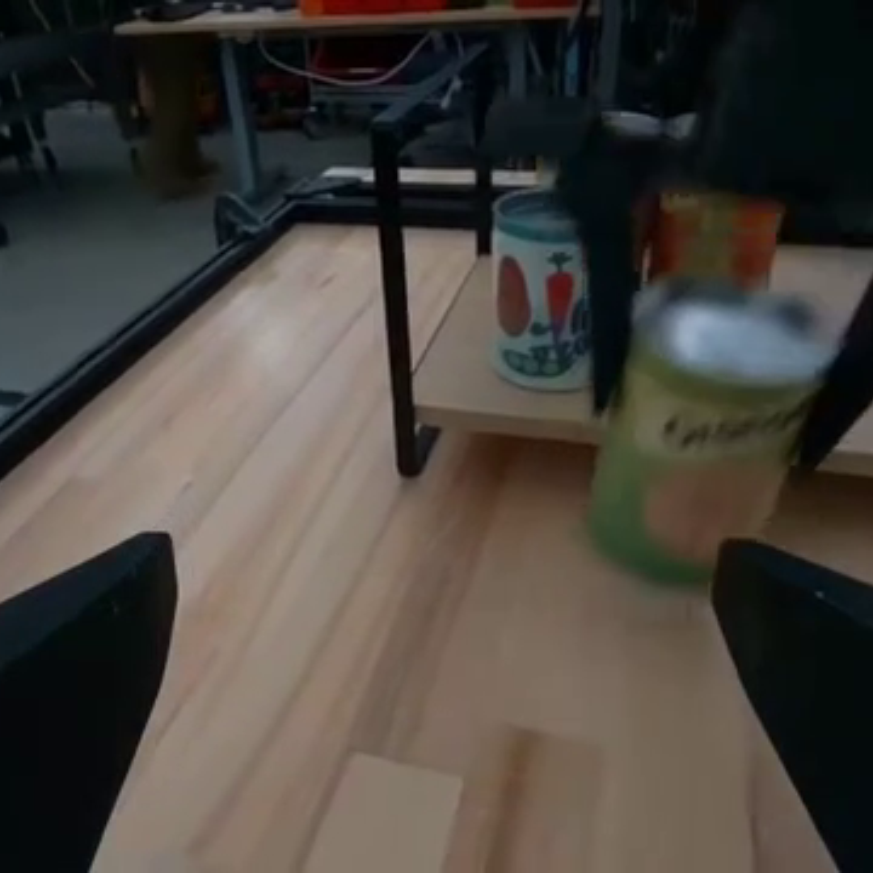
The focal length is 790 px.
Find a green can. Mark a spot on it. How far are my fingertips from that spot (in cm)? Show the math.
Where the fingertips would meet: pixel (466, 581), depth ≈ 11.0 cm
Green can: pixel (731, 355), depth ≈ 23.2 cm
Forward = object depth - fingertip depth = 23.2 - 11.0 = 12.2 cm
Right of the fingertips ≈ 9.0 cm
Down from the fingertips ≈ -4.5 cm
Total distance = sqrt(forward^2 + right^2 + down^2) = sqrt(12.2^2 + 9.0^2 + (-4.5)^2) = 15.8 cm
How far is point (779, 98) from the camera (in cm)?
17.7
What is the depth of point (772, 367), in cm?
23.0
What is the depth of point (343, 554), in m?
0.37
